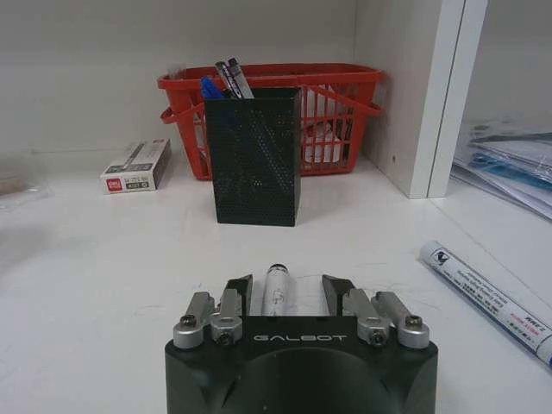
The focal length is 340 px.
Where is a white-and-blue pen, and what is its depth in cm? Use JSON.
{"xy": [483, 297], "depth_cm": 19.6}
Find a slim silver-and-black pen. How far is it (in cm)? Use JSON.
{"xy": [276, 292], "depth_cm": 20.8}
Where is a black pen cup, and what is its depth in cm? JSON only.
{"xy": [256, 154], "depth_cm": 26.8}
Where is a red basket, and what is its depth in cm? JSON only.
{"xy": [336, 113], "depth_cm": 36.5}
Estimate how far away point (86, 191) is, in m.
0.39
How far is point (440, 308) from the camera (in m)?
0.21
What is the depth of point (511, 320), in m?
0.18
